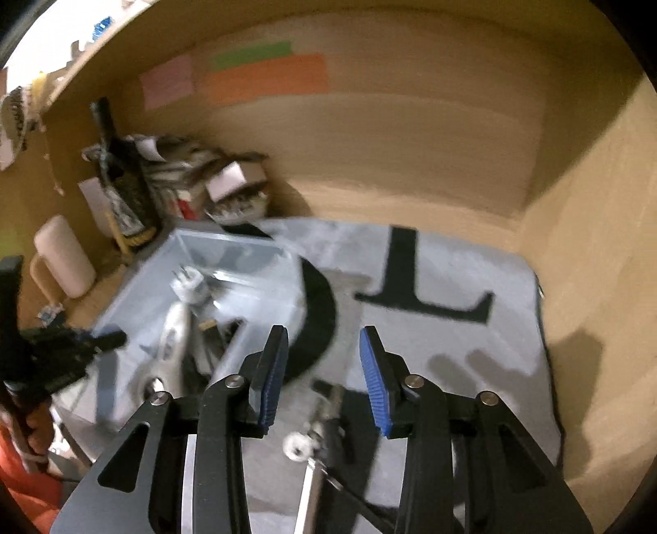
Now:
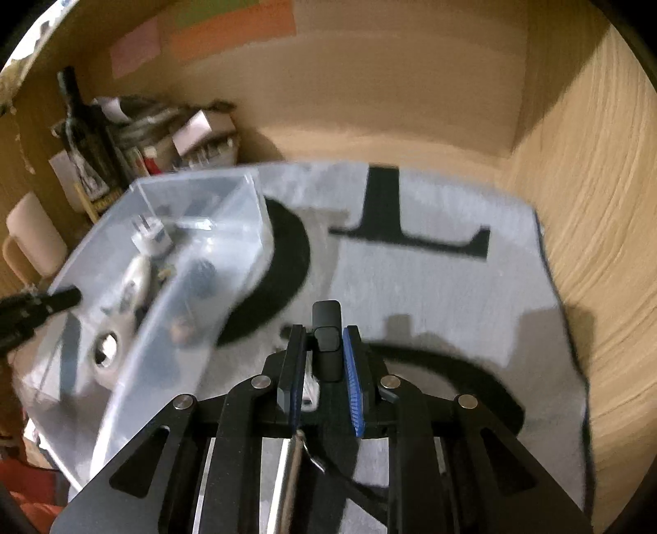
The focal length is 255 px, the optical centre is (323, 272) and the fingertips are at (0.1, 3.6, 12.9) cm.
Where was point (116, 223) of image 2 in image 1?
[157, 270]
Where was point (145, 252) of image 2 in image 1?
[185, 300]
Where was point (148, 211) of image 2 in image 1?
[187, 260]
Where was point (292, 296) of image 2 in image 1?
[321, 355]
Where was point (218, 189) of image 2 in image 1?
[254, 247]
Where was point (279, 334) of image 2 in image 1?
[311, 388]
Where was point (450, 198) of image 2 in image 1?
[461, 262]
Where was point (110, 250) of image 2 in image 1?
[150, 294]
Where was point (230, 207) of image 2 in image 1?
[265, 266]
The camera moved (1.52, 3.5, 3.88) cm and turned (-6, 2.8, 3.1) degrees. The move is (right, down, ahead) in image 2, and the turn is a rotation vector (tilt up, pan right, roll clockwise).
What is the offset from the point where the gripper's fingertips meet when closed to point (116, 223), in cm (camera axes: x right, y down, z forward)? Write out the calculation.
Same point in image 1: (157, 270)
Lens distortion: too large to triangulate
Depth ≈ 19.7 cm
Right of the camera ≈ -21.8 cm
Down from the camera ≈ -5.2 cm
From the fingertips = (right, down, depth) - fingertips = (-21.8, -5.2, 19.7) - (0.1, 3.6, 12.9) = (-21.9, -8.8, 6.8) cm
If I closed now, would that point be between the fingertips? no
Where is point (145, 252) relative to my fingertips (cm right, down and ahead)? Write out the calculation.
Same point in image 1: (185, 300)
Lens distortion: too large to triangulate
Depth ≈ 22.6 cm
Right of the camera ≈ -19.3 cm
Down from the camera ≈ -2.2 cm
From the fingertips = (right, down, depth) - fingertips = (-19.3, -2.2, 22.6) - (0.1, 3.6, 12.9) = (-19.4, -5.8, 9.7) cm
If I closed now, would that point be between the fingertips? no
